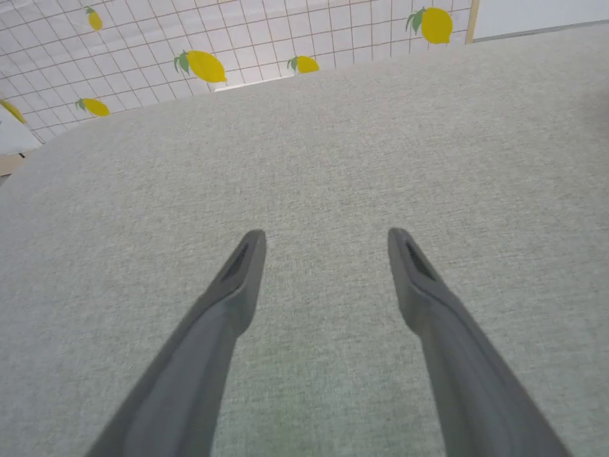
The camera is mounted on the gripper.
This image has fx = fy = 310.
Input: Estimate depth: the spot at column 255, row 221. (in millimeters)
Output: Roughly 197 millimeters.
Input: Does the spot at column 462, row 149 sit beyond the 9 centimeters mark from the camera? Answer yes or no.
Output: Yes
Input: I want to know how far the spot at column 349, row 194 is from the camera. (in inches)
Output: It's roughly 7.7 inches from the lens.
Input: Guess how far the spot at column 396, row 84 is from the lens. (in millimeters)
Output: Maybe 279 millimeters.
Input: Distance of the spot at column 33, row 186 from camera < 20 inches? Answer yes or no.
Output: Yes
